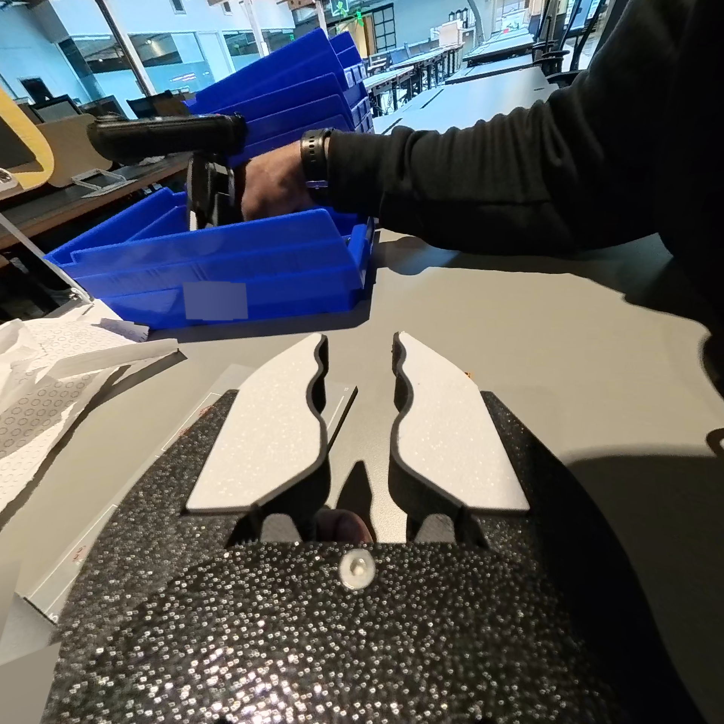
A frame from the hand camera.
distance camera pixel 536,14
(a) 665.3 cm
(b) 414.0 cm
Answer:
(b)
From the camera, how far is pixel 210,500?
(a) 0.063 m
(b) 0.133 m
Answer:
(a)
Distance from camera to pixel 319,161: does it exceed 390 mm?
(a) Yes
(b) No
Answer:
(b)
